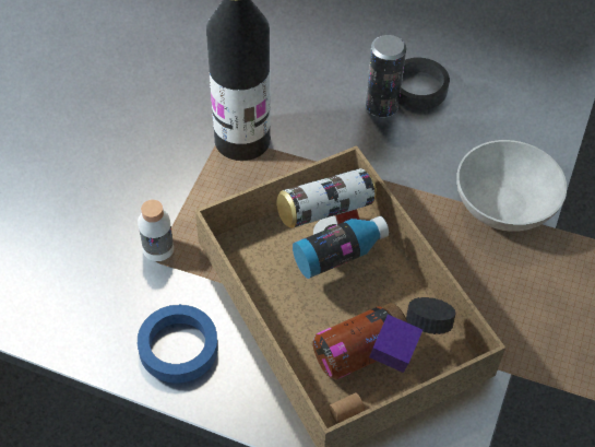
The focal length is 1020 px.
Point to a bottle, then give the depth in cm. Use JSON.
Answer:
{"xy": [337, 245], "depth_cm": 137.2}

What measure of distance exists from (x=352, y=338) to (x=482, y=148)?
15.57 inches

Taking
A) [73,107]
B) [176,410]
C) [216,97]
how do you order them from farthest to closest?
[73,107]
[216,97]
[176,410]

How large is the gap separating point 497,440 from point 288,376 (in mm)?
1066

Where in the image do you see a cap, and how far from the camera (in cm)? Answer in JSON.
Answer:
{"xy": [430, 315], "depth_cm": 131.0}

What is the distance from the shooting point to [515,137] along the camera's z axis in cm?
161.2

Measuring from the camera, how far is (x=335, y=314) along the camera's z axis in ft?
4.620

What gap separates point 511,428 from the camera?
223.2 centimetres

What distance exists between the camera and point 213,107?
4.975 ft

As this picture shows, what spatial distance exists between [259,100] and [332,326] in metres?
0.347

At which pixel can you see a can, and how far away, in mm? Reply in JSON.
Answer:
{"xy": [385, 75], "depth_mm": 1554}

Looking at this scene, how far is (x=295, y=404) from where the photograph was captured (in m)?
1.311

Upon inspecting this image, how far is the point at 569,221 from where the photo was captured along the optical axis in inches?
101.31

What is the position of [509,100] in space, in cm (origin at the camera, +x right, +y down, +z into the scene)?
(34.2, -19.9, 166.0)

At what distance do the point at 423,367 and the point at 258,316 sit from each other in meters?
0.233

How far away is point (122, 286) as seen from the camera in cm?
143.3

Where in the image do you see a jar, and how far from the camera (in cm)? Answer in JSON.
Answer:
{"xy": [352, 341], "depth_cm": 131.0}

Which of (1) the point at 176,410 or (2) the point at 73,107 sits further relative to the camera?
(2) the point at 73,107

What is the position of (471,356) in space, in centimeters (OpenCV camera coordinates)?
(23.3, 17.9, 137.2)

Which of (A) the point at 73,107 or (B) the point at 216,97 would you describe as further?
(A) the point at 73,107

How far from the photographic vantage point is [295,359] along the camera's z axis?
136.5cm
